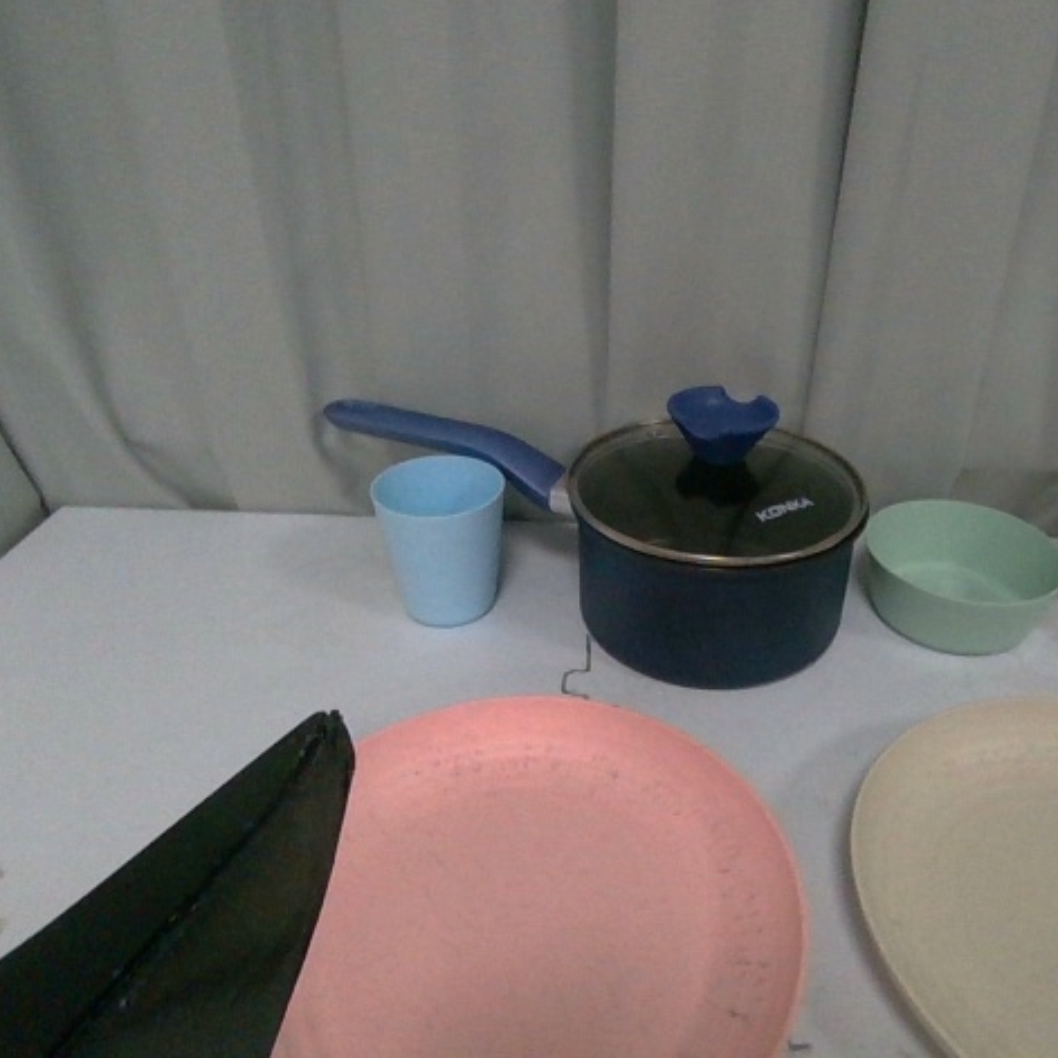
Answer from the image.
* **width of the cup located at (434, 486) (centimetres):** 6.5
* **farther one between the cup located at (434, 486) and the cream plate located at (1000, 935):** cup
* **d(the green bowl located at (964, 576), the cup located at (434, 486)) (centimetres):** 35.2
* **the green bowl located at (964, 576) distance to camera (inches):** 23.5
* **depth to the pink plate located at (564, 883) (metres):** 0.384
